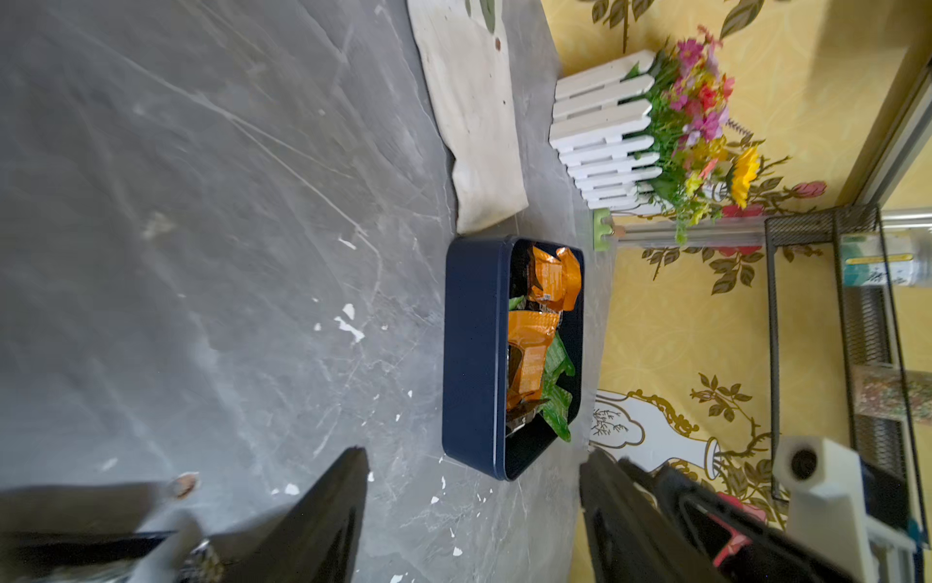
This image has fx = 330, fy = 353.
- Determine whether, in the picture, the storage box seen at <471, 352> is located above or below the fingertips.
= above
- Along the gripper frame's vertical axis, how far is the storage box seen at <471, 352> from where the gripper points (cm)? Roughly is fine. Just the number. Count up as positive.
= -7
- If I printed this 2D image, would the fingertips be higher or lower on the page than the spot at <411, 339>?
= lower
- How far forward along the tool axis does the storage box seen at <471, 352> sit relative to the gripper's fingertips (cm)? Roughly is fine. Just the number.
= 14
